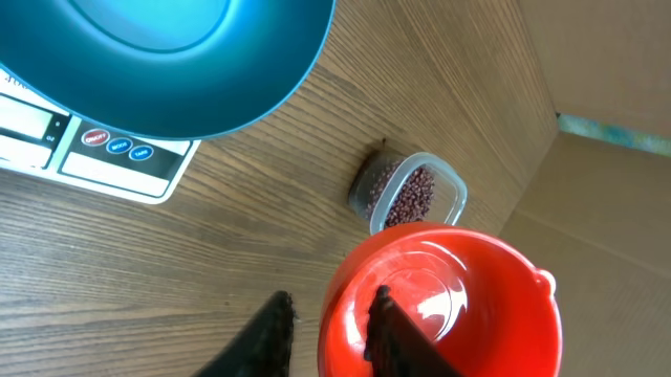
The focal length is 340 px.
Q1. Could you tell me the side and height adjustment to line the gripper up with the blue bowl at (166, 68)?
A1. 10.5 cm to the left, 4.7 cm up

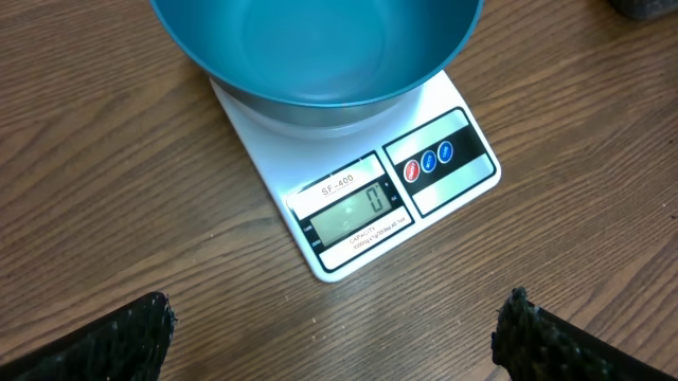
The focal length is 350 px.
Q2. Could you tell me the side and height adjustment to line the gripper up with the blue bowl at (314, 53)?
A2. 1.7 cm to the left, 5.4 cm up

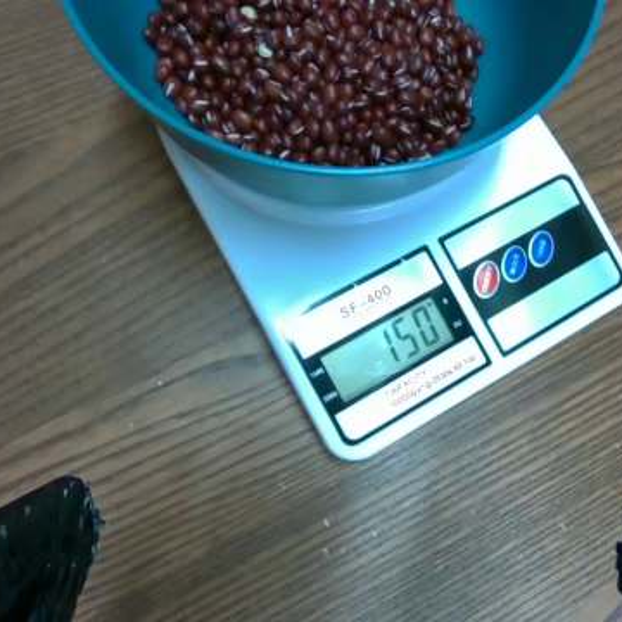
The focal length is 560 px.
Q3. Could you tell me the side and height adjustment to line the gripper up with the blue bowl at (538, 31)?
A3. 6.1 cm to the right, 7.5 cm up

